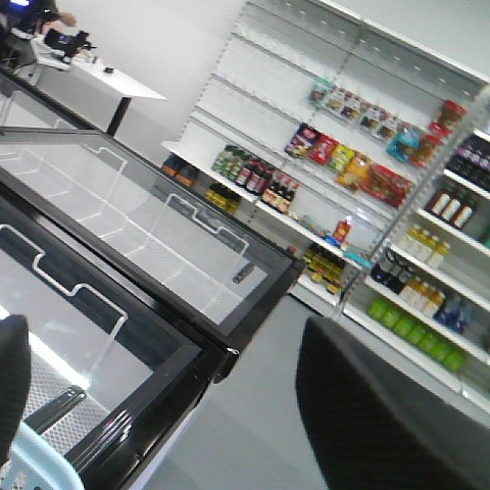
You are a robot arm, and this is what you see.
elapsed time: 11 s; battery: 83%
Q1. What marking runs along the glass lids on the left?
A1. A pale outline with a stepped bend

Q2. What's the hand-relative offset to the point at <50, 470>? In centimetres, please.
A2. Left: 9.0 centimetres; down: 24.5 centimetres; forward: 19.1 centimetres

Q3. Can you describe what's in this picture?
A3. A tilted view of a shop shows black-framed cases with glass lids on the left, and white shelves stocked with bottles and colourful packets beyond them, with dark gripper fingers at the bottom edge.

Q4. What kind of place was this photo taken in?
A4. A small shop or store

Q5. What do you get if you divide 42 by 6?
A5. 42 divided by 6 is 7.

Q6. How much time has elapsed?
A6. 11 seconds have elapsed.

